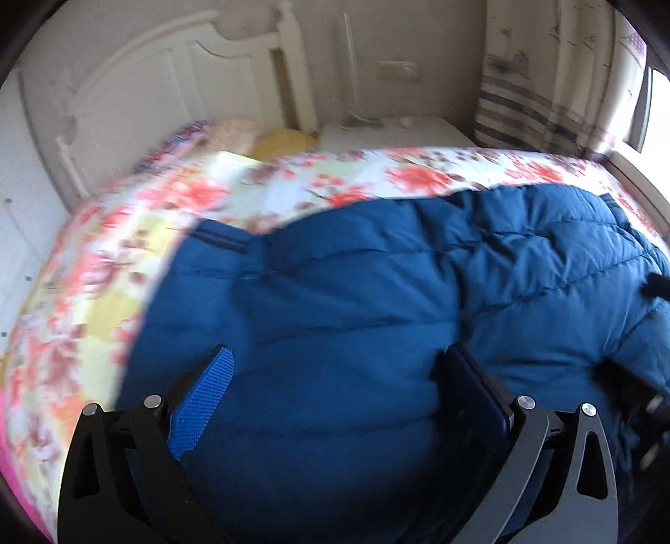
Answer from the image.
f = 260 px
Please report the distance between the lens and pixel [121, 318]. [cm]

Pixel [121, 318] has a depth from the camera of 18cm.

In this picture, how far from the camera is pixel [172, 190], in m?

The camera is separated from pixel [172, 190] by 0.29m.

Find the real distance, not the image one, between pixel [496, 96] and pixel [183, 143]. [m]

The Euclidean distance from pixel [496, 96] to pixel [183, 143] measures 1.00m.

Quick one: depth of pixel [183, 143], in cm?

The estimated depth of pixel [183, 143] from the camera is 64cm.

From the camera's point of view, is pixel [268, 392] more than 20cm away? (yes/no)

no

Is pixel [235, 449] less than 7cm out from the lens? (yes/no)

no

